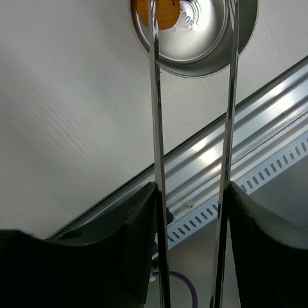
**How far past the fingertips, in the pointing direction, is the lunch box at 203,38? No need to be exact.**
8 inches

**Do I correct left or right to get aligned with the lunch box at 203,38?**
right

